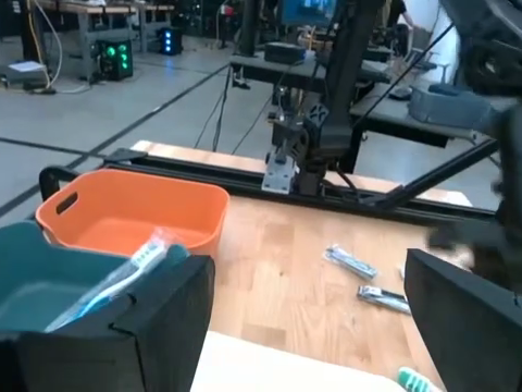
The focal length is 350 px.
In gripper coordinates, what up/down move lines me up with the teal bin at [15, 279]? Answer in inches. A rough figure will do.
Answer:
6 in down
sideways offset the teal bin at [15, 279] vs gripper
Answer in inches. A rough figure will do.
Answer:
11 in left
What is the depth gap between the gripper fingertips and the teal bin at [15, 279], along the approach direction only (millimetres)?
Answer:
221 mm
